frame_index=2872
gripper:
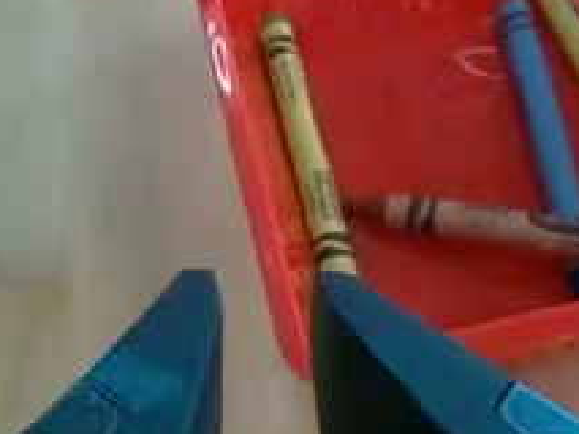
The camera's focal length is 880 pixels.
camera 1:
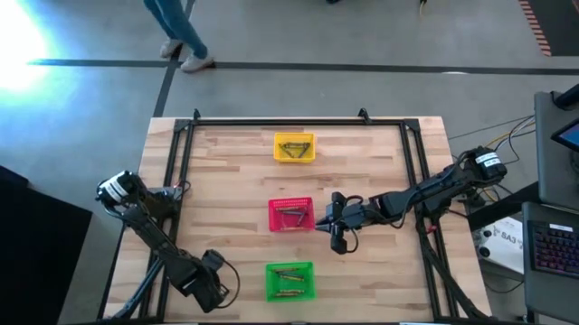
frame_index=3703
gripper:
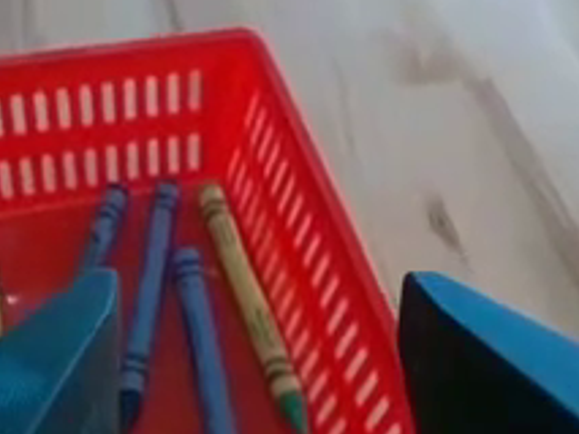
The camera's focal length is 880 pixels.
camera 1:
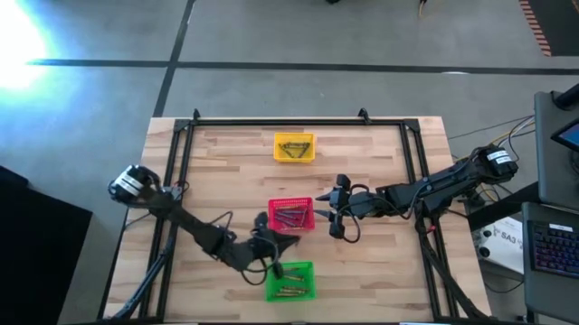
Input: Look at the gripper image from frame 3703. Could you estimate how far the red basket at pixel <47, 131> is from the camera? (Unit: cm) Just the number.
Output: 27.2
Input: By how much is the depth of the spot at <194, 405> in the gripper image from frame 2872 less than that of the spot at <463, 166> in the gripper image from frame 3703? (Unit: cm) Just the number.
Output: 25.9
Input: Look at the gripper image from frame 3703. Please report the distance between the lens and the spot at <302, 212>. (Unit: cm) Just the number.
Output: 24.9
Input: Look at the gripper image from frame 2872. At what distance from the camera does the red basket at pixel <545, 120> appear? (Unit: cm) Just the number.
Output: 21.8
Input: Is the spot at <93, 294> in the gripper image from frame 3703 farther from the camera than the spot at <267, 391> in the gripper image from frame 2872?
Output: No
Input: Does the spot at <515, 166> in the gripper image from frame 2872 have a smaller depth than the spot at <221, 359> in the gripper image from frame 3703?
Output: Yes
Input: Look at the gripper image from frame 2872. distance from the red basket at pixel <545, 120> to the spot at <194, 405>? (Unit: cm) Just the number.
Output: 16.7
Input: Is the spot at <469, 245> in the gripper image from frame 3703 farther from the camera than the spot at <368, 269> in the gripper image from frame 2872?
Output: Yes
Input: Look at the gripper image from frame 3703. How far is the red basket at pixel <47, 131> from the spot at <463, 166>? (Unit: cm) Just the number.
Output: 15.1
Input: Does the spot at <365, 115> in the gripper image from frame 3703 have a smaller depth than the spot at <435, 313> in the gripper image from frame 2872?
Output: No
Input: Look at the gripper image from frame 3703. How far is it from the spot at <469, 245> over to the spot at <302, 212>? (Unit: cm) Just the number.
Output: 8.2
